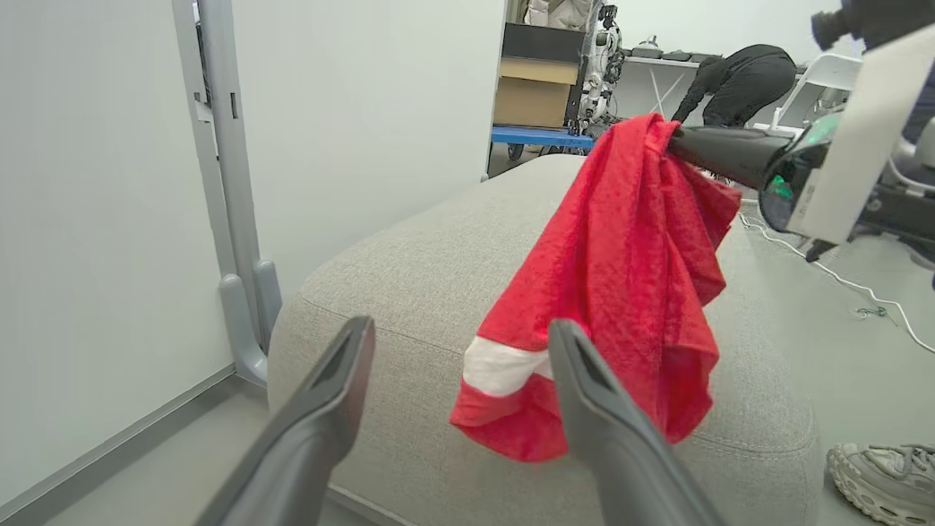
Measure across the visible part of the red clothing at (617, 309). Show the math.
Actual size ~ 12.2 cm
Edges: (530, 253), (711, 369)
Size in the image = sqrt((711 - 530)**2 + (369 - 253)**2) = 215 px
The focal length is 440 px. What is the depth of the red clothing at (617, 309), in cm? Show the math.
Depth = focal length * actual size / size in the image = 440 * 12.2 / 215 = 25.0 cm
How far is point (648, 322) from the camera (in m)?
0.25
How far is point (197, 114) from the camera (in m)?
0.56
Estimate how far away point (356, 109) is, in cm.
81.9
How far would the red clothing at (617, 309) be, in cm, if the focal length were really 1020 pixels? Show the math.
Depth = focal length * actual size / size in the image = 1020 * 12.2 / 215 = 57.9 cm
